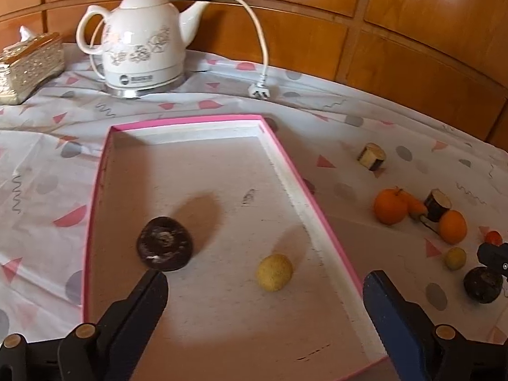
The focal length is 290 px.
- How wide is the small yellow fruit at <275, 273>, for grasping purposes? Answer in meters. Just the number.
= 0.028
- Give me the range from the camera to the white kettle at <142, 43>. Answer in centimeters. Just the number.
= 35.8
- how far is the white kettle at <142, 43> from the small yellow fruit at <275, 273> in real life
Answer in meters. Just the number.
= 0.379
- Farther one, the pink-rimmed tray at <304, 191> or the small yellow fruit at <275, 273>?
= pink-rimmed tray
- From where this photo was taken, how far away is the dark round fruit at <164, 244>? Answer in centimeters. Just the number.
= 19.8
